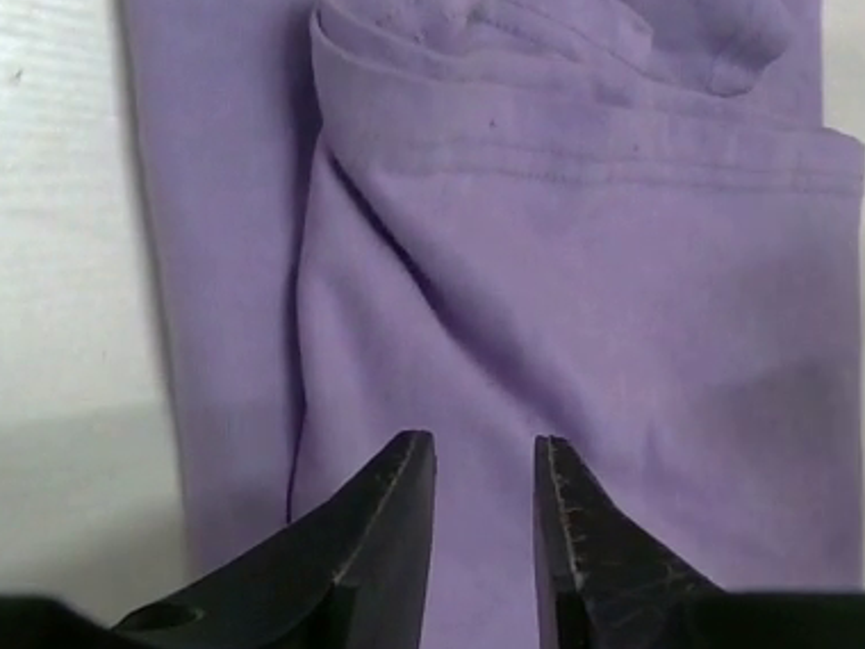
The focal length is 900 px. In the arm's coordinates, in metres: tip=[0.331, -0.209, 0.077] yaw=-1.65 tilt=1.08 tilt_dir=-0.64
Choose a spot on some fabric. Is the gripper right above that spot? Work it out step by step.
Fabric: at (547, 196)
Spot straight below the gripper: (281, 423)
Offset right in the image ≈ 0.071 m
Offset up in the image ≈ 0.055 m
Image right, in the arm's axes = (cos(yaw), sin(yaw)) = (cos(-1.65), sin(-1.65)) = (-0.079, -0.997)
Image up, in the arm's axes = (-sin(yaw), cos(yaw)) = (0.997, -0.079)
Move = offset right × image right + offset up × image up = 0.071 × (-0.079, -0.997) + 0.055 × (0.997, -0.079) = (0.049, -0.075) m
New position = tip + move = (0.331, -0.209) + (0.049, -0.075) = (0.380, -0.284) m
Distance to move = √(0.049² + (-0.075)²) = 0.090 m
Lined up (within 0.02 m)? 0.090 ≥ 0.02, so no
